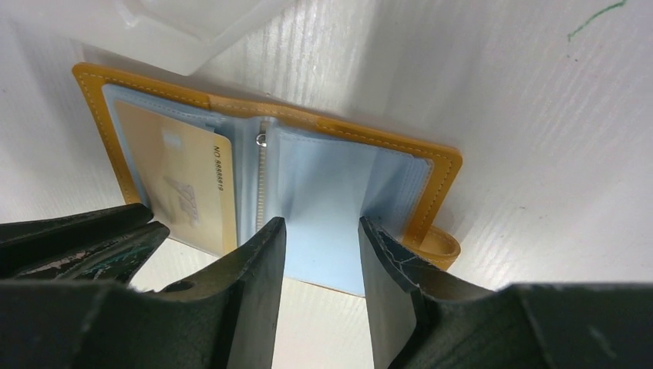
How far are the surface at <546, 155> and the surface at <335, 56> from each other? ~84 millimetres
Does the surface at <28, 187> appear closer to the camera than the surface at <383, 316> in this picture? No
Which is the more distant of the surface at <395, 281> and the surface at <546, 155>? The surface at <546, 155>
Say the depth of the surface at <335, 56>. ~115 millimetres
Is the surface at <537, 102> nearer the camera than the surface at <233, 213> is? Yes
